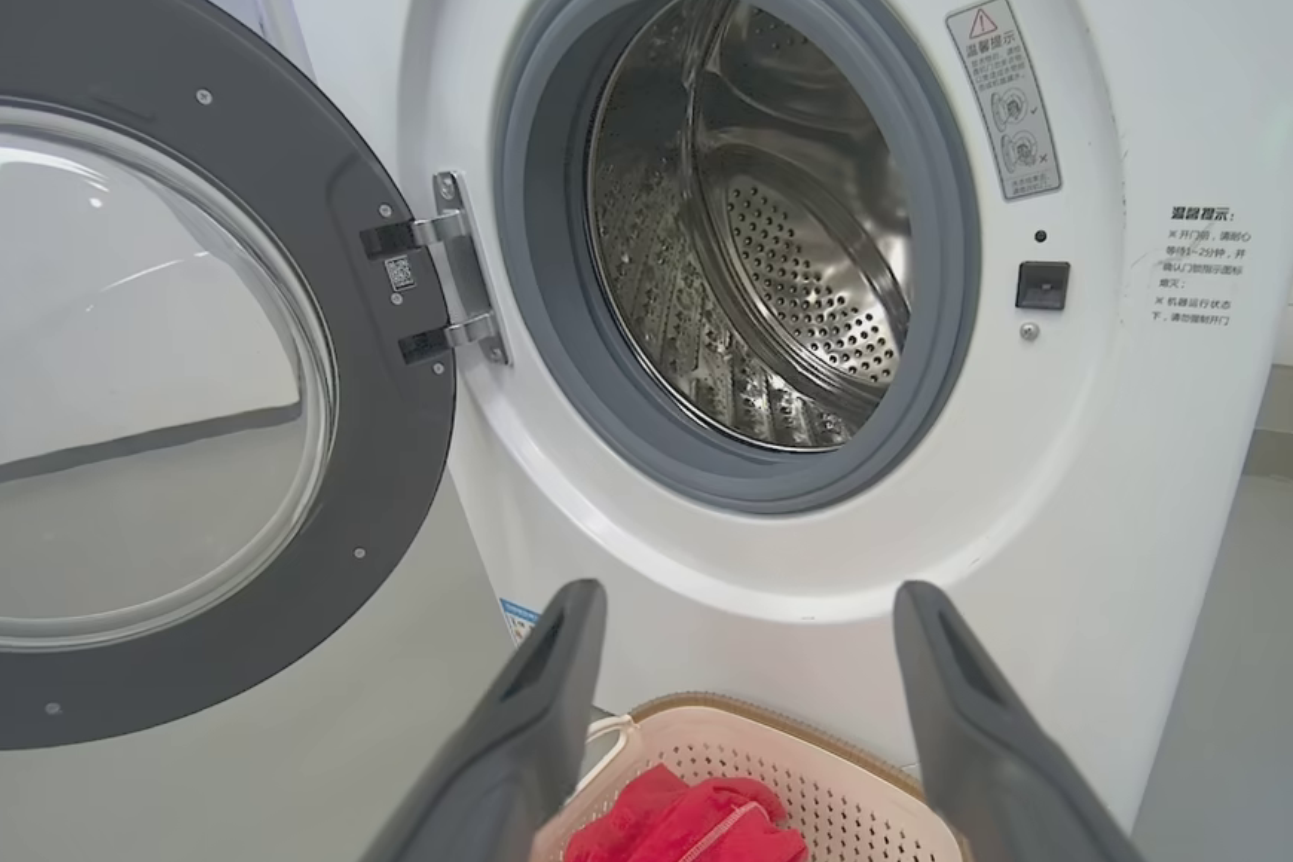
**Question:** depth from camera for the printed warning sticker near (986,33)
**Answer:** 28.9cm.

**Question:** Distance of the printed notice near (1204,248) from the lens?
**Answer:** 27.2cm.

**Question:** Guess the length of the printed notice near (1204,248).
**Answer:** 4.4cm.

